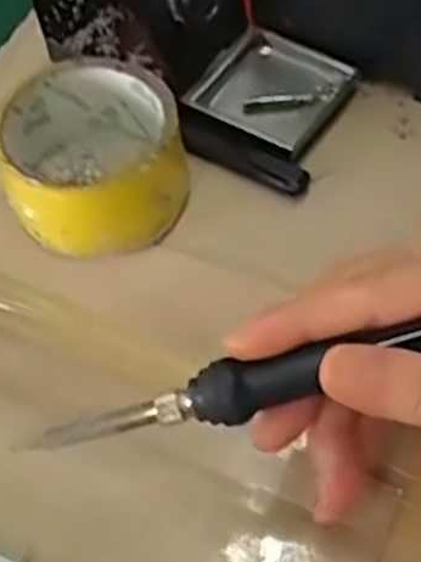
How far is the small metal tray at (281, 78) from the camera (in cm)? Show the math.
Opposite edges: (218, 58), (333, 118)
Physical size ≈ 6.8 cm
Size in pixels = √((333 − 218)² + (118 − 58)²) = 130 px
Focal length ≈ 880 px
Depth = focal length × physical size / size in pixels = 880 × 6.8 / 130 = 46.0 cm
